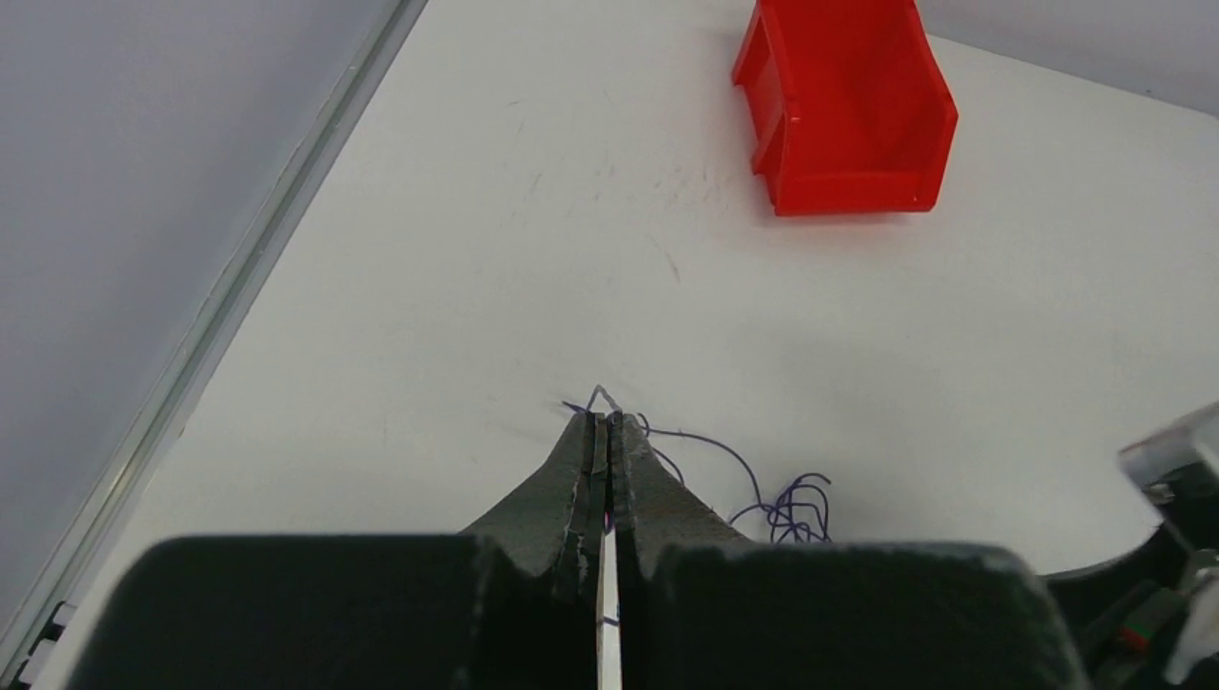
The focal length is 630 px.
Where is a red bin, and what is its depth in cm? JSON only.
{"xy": [835, 72], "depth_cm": 52.3}
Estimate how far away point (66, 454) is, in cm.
37.0
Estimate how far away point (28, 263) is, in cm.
32.3
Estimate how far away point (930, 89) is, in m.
0.428
